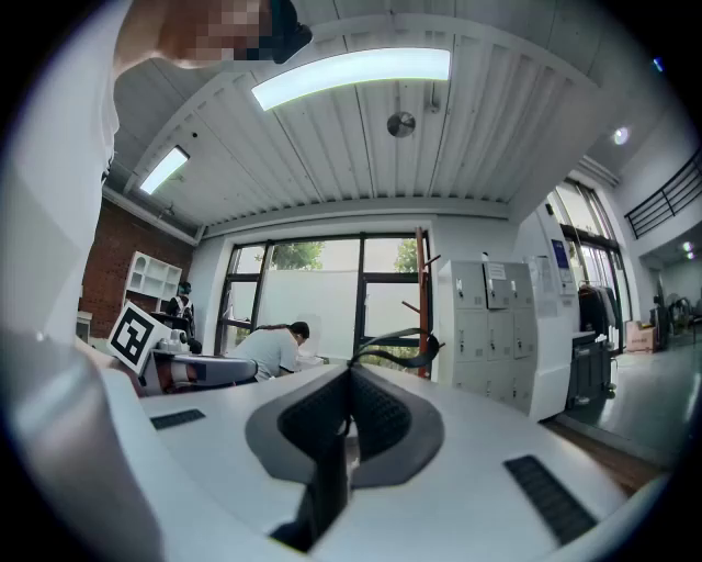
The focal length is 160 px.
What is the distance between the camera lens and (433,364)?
169.6 centimetres

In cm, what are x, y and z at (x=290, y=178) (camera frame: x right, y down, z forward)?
(-79.7, -129.7, 181.3)

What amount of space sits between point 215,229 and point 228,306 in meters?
1.592

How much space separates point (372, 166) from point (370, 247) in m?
1.106

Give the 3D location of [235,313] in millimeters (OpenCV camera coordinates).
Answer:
(-2170, 587, 2638)

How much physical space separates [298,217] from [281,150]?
99.3cm

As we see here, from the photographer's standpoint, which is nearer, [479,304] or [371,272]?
[479,304]

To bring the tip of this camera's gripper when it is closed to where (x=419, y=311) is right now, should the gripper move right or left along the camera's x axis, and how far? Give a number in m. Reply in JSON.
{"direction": "right", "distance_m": 0.290}

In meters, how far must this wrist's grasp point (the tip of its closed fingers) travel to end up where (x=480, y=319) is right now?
1.582

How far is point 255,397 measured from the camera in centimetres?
6.6

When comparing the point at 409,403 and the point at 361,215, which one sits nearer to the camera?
the point at 409,403

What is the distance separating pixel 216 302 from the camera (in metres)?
2.573

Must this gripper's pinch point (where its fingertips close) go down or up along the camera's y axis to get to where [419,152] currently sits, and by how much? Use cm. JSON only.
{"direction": "up", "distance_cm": 139.0}

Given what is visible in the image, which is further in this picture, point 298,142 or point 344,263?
point 344,263

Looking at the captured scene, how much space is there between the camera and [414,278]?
2.110m

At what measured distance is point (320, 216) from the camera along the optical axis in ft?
7.450

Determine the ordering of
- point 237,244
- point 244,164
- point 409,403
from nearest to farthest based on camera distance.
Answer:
point 409,403, point 244,164, point 237,244

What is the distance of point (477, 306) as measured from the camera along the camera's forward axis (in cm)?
123.6

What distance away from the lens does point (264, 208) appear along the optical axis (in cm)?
237.6

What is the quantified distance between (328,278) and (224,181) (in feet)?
6.709

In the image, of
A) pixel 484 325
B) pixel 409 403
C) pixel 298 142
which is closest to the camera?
pixel 409 403

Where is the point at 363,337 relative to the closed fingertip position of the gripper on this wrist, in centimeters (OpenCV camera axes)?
(13.6, 66.4, 194.3)

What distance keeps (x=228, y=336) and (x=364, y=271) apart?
2.774 meters

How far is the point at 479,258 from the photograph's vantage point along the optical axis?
5.805 feet

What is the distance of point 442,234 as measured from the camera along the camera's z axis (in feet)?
6.332

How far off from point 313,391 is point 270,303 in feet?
9.025

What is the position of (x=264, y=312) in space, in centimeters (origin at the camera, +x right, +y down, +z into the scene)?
(-142.7, 49.8, 246.0)
